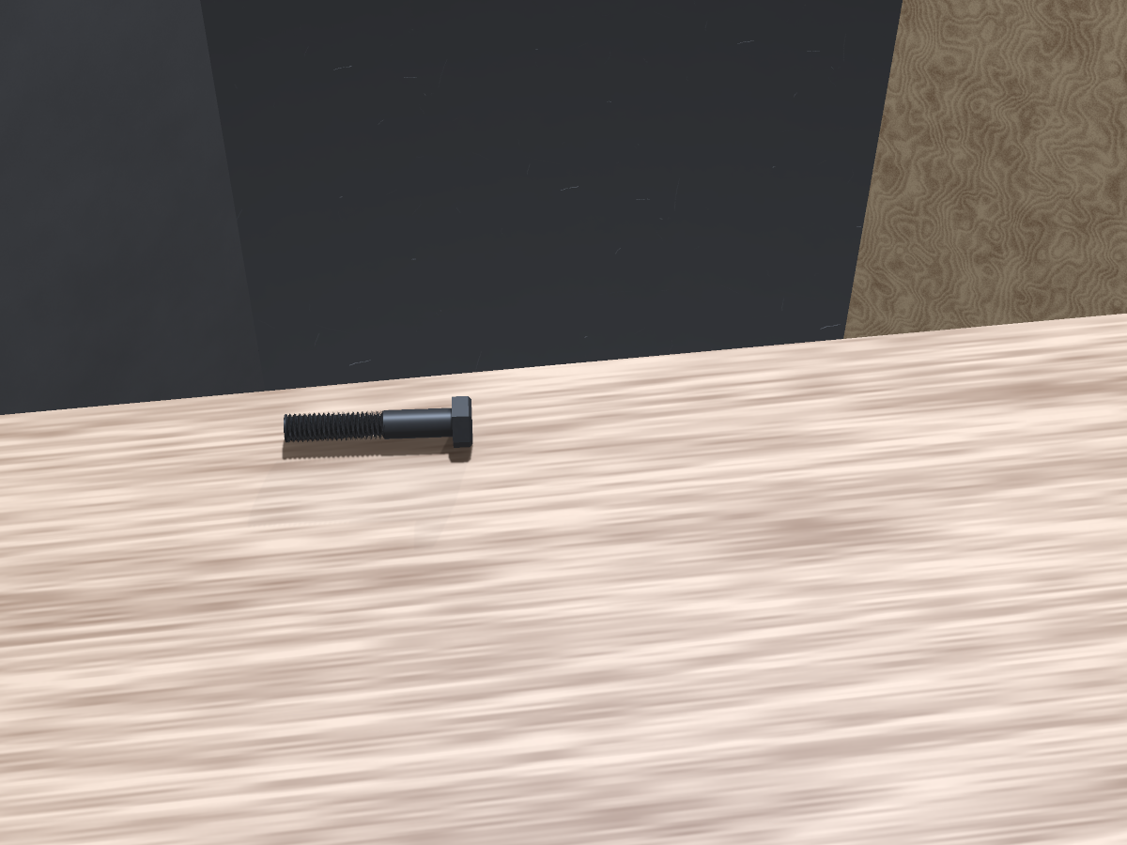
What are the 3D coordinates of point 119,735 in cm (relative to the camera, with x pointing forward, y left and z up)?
(27.0, 6.5, -4.6)

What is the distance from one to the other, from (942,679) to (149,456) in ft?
0.438

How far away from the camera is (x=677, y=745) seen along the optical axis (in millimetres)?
270

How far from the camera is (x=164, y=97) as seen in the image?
3.111 feet

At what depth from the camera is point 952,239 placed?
0.956m

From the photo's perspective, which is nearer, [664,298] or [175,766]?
[175,766]

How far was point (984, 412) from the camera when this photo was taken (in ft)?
1.031

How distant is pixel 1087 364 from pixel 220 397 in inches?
5.93

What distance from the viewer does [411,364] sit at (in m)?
2.153

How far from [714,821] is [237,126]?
89.37 inches

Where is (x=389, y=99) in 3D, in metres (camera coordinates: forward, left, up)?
(2.481, 0.235, 0.436)

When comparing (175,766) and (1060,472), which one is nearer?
(175,766)

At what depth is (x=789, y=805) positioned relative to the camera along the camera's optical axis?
0.264 m

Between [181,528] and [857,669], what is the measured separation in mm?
109

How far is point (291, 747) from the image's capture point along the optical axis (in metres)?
0.269

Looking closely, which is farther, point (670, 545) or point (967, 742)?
point (670, 545)

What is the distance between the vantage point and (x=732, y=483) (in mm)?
303

